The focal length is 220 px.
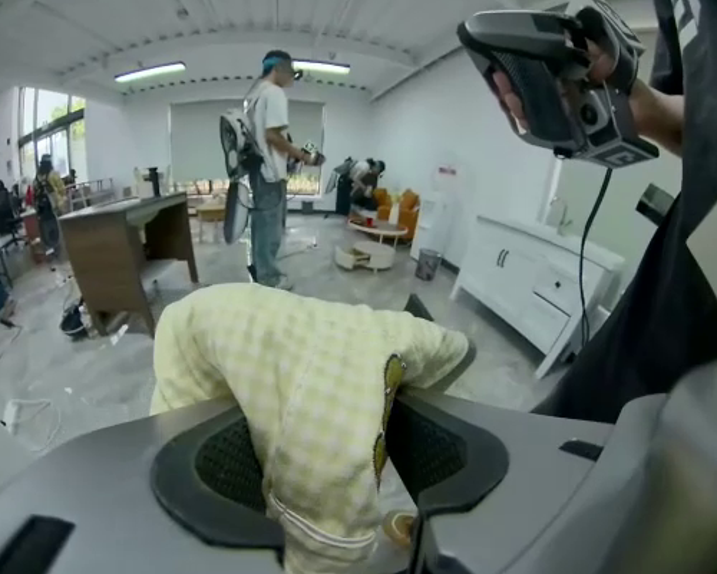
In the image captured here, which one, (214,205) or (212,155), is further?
(212,155)

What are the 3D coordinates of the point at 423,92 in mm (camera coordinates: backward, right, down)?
(-2554, 1061, -2857)

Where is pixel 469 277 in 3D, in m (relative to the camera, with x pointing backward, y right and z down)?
(-1.736, 0.921, -0.074)

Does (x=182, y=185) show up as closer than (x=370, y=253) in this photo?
No

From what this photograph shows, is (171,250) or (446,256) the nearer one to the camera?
(171,250)

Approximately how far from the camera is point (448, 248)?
8.490 ft

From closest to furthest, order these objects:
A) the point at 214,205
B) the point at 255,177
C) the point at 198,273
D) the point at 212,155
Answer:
the point at 255,177
the point at 198,273
the point at 214,205
the point at 212,155

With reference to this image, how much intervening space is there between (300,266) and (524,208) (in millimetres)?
2132

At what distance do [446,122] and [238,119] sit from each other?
2530mm

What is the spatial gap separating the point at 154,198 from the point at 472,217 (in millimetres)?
2717

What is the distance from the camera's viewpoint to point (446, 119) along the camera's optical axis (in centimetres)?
229.8

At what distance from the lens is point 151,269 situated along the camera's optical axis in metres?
1.159

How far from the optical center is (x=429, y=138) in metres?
2.670

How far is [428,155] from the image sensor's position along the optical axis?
276.6 cm

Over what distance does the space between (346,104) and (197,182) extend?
3.756 meters

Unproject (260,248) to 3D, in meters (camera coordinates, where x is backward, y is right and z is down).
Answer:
(-1.417, -0.689, -0.271)

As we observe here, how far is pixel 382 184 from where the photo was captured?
4.165 m

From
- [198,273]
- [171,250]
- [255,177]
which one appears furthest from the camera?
[198,273]

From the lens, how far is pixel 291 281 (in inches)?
71.51

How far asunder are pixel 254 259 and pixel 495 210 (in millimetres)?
2196

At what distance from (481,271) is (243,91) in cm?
524.3

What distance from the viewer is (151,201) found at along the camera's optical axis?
799 millimetres

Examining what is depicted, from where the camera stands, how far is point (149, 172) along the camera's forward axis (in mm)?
796
